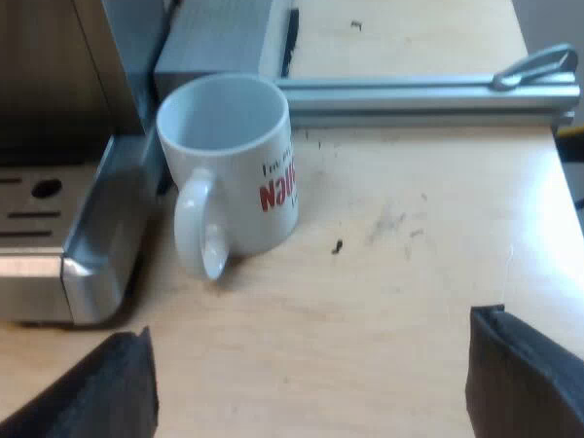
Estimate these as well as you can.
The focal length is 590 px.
| the white mug at (x=234, y=172) camera distance | 35.1 centimeters |
| the point at (x=160, y=174) observed depth | 44.3 centimeters |
| the point at (x=463, y=287) observed depth | 37.8 centimeters |
| the point at (x=310, y=385) distance from lens | 33.9 centimeters |
| camera range to the point at (x=112, y=152) | 41.3 centimeters |
| the point at (x=104, y=133) distance from viewpoint | 42.4 centimeters |
